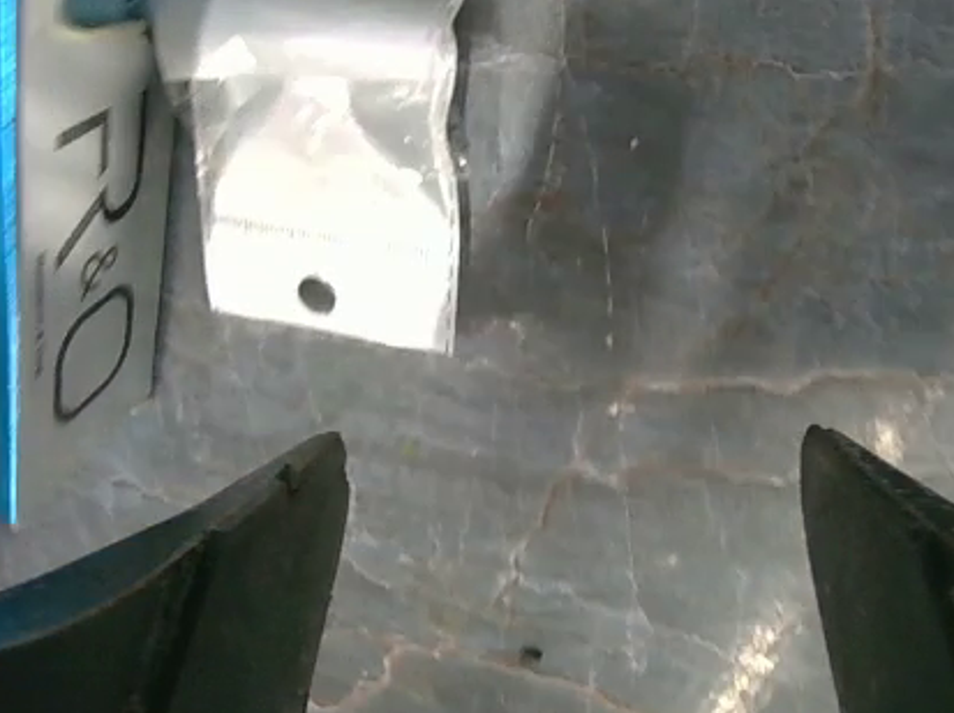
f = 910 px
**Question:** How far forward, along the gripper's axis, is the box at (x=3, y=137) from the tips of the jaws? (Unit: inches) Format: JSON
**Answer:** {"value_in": 0.8}

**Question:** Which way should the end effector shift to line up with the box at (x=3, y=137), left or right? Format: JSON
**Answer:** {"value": "left"}

